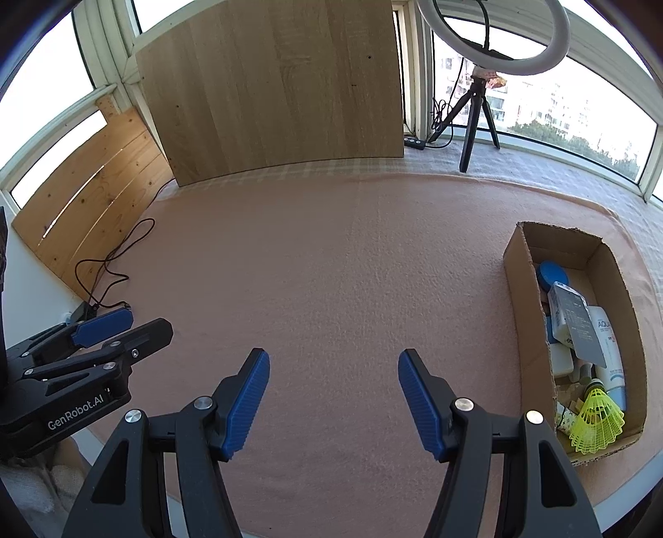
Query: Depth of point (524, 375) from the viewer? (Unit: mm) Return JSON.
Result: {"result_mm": 190}
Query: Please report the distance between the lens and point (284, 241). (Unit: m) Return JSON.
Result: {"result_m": 0.355}
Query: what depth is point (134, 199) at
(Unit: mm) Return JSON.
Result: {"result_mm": 489}
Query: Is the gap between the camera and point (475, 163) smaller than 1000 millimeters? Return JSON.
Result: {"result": true}
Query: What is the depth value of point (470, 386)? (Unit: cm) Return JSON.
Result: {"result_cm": 20.9}
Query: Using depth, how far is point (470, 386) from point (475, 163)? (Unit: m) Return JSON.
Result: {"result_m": 0.432}
